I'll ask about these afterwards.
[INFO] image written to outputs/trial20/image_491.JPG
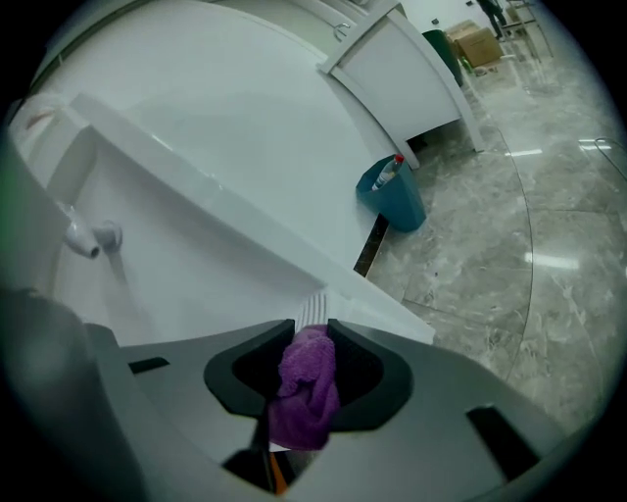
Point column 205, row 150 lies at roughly 35.0 centimeters from the camera.
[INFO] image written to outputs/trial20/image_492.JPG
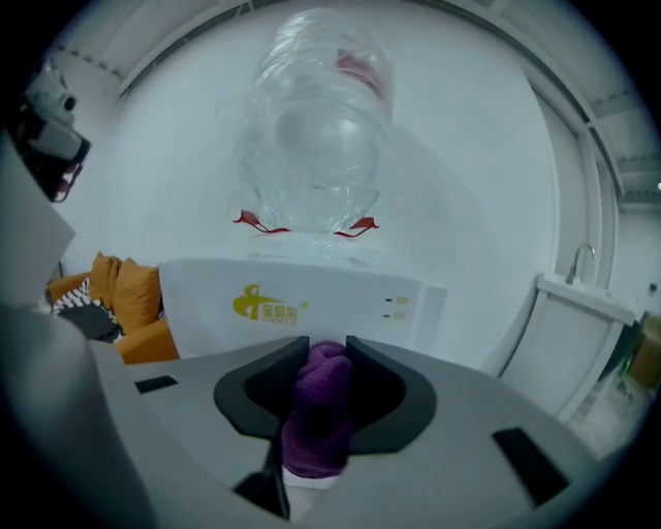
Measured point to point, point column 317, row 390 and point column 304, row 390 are 0.9 centimeters apart.
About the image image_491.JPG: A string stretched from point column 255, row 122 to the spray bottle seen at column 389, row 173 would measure 54.0 centimeters.
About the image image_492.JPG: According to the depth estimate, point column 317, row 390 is 8.1 centimeters from the camera.
